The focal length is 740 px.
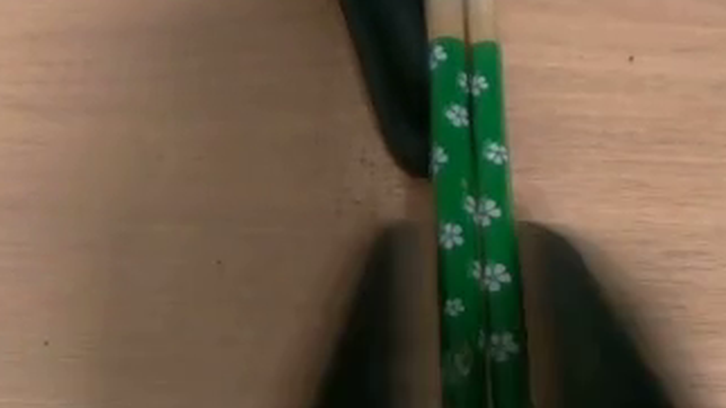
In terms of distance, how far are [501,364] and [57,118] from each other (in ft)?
0.39

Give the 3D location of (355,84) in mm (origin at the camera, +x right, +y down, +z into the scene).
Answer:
(-2, -28, 181)

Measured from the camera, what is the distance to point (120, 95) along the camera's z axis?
0.592ft

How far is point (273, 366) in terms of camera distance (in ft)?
0.51

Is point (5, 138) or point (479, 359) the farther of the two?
point (5, 138)

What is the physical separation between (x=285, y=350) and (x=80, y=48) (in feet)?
0.30

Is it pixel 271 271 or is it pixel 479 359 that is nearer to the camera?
pixel 479 359

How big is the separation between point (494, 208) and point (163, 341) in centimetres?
7.5

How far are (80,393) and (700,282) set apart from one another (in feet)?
0.45

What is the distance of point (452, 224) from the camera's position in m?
0.13

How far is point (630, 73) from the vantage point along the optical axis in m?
0.18

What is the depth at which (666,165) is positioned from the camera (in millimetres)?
172

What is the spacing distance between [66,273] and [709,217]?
0.14 meters

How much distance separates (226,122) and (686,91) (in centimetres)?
11.2

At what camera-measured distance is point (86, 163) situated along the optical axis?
0.17 metres

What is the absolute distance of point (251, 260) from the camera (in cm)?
16.4

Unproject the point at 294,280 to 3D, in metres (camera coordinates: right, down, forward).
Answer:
(-0.015, 0.017, 0.162)

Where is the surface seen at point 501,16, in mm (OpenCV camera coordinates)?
(35, -47, 189)

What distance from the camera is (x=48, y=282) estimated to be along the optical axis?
16.2 centimetres

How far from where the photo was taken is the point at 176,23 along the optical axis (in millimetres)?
189
